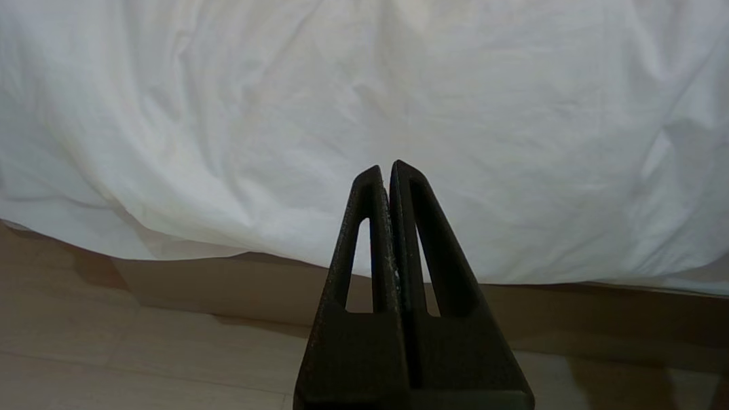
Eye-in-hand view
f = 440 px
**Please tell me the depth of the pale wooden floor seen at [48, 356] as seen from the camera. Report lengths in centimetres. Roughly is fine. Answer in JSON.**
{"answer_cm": 80}

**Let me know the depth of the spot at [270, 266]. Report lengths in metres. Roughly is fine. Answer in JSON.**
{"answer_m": 0.69}

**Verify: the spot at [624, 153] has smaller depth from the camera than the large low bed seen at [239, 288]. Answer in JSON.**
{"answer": true}

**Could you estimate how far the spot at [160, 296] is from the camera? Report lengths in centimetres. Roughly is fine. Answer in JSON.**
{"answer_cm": 82}

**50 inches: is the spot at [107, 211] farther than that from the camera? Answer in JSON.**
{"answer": false}

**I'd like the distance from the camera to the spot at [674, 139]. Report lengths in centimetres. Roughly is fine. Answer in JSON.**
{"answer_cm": 35}

